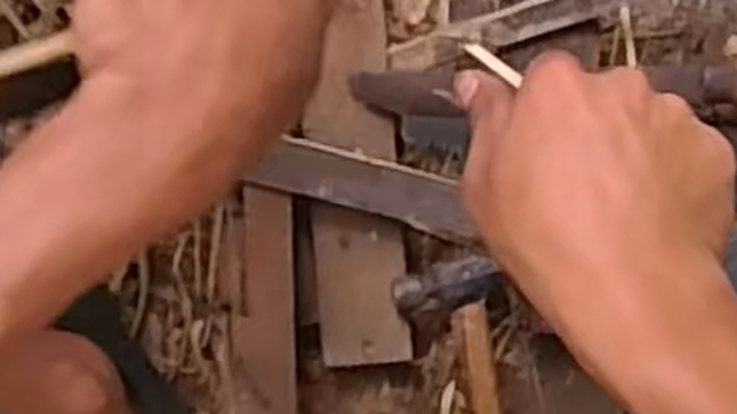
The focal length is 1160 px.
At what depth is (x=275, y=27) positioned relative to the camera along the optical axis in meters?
0.405

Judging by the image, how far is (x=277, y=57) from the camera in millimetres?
406

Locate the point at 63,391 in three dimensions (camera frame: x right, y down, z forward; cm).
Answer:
(-17.6, 10.7, 67.0)

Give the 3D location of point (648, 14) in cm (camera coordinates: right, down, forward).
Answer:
(19.6, -13.4, 81.6)

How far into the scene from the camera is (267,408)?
0.747 metres

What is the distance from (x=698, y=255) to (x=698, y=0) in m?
0.487

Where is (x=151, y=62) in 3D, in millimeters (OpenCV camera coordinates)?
(-71, -47, 389)

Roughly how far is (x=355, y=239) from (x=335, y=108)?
0.089 metres

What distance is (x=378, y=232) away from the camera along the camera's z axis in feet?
2.558

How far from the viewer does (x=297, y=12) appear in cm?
41.3

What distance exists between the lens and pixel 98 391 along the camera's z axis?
699 millimetres

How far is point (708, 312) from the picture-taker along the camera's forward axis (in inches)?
14.33

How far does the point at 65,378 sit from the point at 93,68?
329 mm

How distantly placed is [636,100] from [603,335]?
0.085m

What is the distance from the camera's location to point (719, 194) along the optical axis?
39.3cm

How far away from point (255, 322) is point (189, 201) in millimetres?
379

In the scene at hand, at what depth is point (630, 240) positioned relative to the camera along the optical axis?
1.222 feet
